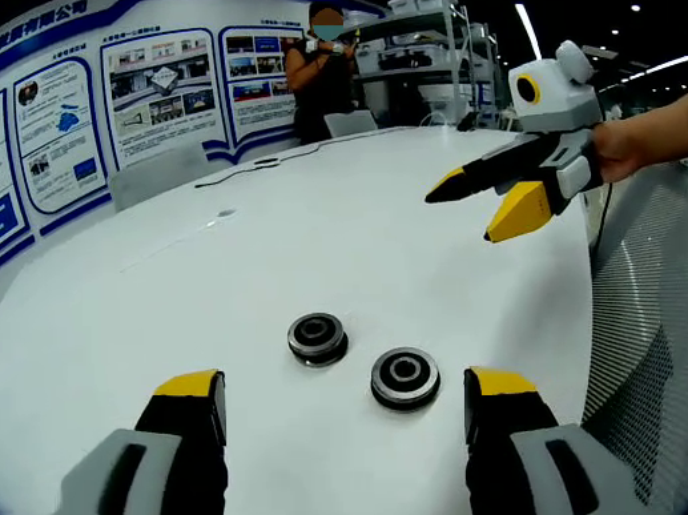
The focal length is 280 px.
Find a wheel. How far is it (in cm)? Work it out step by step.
Pixel: (317, 337)
Edges: (290, 348), (343, 328)
Size in the image = sqrt((343 - 290)**2 + (348 - 328)**2) = 57 px
True size ~ 4.1 cm
Depth = focal length * true size / size in the image = 280 * 4.1 / 57 = 20.1 cm
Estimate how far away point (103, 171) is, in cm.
142.3
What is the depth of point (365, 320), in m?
0.231
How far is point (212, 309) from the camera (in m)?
0.265
